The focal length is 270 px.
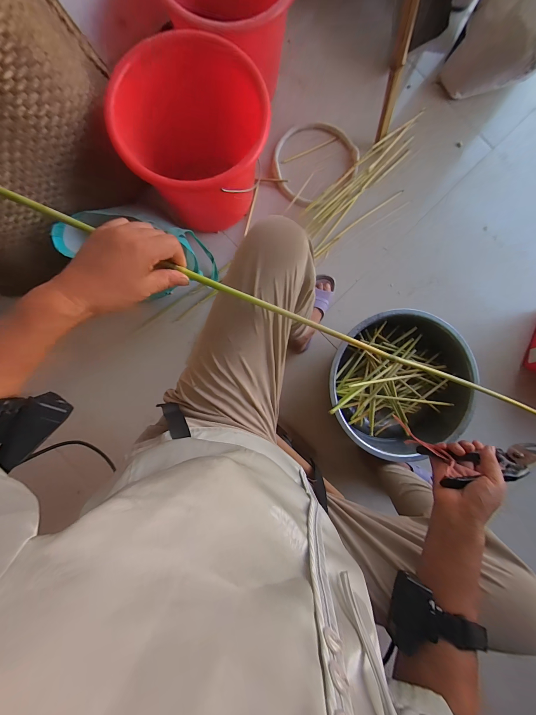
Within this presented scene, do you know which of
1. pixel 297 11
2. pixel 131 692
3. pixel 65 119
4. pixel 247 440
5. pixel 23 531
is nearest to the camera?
pixel 131 692

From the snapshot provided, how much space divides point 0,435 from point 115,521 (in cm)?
15.3

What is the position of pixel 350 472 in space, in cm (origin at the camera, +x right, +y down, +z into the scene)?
(26.2, 36.5, 85.5)

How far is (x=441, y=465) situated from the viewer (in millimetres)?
424

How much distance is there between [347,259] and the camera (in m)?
0.852

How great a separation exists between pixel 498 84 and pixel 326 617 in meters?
1.359

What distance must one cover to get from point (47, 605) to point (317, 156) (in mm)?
1076

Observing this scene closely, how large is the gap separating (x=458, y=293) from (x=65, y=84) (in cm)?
155.8

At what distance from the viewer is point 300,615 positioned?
167 mm

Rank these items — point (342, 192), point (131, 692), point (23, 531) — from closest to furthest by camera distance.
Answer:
point (131, 692)
point (23, 531)
point (342, 192)

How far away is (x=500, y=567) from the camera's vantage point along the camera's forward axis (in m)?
0.386

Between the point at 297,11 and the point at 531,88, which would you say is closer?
the point at 531,88

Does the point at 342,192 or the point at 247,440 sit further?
the point at 342,192

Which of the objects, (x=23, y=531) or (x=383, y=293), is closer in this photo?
(x=23, y=531)

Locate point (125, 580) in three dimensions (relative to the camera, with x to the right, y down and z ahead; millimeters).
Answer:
(-74, 116, 140)

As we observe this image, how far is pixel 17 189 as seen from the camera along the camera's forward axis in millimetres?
574

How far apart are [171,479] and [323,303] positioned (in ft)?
2.153

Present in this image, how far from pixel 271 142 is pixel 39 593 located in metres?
1.086

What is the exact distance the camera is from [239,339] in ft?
1.221

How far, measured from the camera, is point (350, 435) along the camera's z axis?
0.701 m

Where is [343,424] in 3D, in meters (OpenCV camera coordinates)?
(0.195, 0.174, 0.694)

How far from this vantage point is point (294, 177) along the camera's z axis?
845 mm

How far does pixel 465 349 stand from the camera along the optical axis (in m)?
0.729
